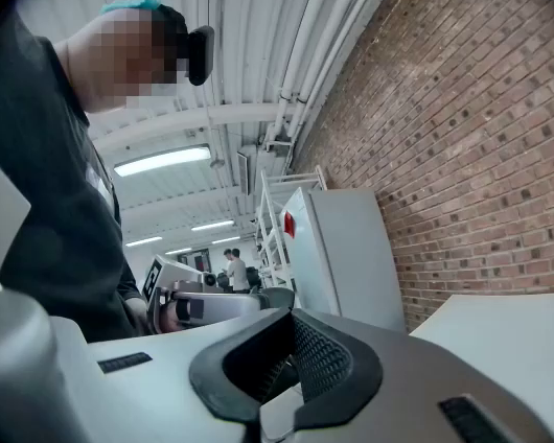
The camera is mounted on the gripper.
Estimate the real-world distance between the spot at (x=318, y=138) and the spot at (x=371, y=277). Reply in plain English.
Straight-line distance, the spot at (x=318, y=138) to the spot at (x=371, y=277): 1.57 m.
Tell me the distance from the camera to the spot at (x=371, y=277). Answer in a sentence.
From where the picture was taken, the spot at (x=371, y=277) is about 0.79 m away.
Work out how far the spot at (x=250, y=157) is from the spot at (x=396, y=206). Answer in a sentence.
The real-world distance between the spot at (x=250, y=157) and the spot at (x=396, y=206) is approximately 2.00 m.
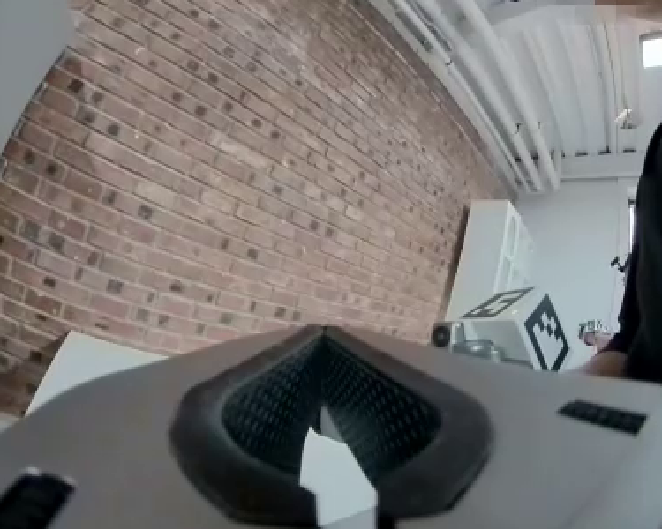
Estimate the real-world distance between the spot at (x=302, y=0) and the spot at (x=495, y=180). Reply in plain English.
Straight-line distance, the spot at (x=302, y=0) to the spot at (x=495, y=180): 2.24 m.
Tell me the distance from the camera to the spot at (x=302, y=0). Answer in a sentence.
From where the picture was taken, the spot at (x=302, y=0) is about 0.79 m away.
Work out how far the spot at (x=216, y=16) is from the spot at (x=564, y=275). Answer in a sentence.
The real-world distance between the spot at (x=216, y=16) and the spot at (x=564, y=275) is approximately 3.48 m.
